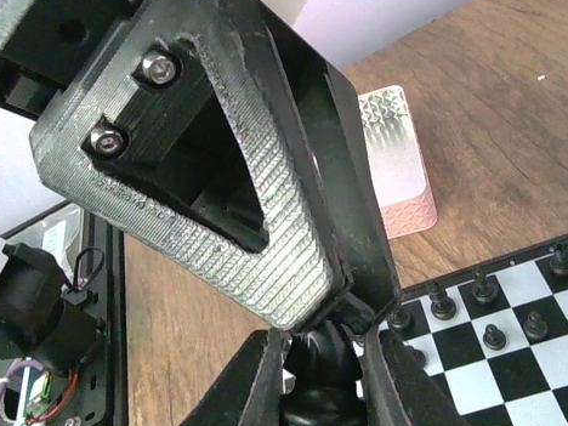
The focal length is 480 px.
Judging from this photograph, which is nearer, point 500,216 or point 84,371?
point 500,216

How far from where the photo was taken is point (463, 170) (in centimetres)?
47.0

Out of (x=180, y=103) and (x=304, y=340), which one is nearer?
(x=304, y=340)

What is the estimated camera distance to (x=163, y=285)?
1.820 ft

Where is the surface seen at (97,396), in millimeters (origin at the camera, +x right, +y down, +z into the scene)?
(-180, 177, 480)

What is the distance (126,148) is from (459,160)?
1.406 feet

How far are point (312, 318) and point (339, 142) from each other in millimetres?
52

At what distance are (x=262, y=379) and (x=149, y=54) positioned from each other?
0.07m

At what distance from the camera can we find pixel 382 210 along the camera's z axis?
1.398 ft

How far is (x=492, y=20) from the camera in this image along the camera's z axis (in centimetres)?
60.3

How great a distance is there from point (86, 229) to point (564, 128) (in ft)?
2.01

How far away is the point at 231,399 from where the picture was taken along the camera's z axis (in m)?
0.07

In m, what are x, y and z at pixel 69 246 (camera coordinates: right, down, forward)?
(-0.296, 0.046, 0.678)

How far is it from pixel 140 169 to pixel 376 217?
0.194 feet

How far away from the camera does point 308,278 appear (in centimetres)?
8.4

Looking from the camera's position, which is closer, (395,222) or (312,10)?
(395,222)

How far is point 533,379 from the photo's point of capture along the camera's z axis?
0.32 metres

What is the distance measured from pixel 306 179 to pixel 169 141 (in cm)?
4.6

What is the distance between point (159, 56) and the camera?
10.5cm

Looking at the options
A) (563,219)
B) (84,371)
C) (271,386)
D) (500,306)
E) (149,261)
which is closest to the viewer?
(271,386)

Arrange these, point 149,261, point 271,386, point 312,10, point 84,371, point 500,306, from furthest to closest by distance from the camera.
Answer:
point 312,10 > point 149,261 > point 84,371 > point 500,306 > point 271,386

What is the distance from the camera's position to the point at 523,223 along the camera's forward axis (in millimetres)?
406

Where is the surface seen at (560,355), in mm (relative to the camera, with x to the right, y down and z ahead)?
(190, 98, 317)
